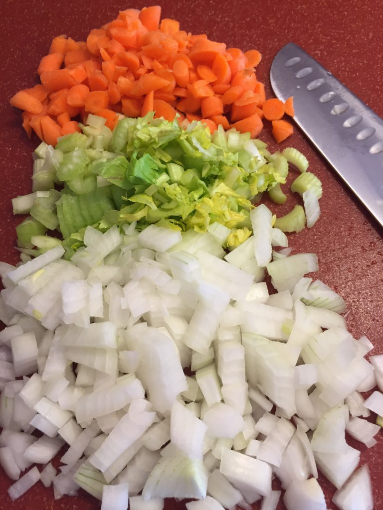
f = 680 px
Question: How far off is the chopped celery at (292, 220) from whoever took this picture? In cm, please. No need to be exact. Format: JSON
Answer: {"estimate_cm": 45}

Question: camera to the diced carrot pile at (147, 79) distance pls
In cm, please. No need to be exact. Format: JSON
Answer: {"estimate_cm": 46}

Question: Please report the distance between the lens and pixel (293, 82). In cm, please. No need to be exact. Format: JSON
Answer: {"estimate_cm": 49}

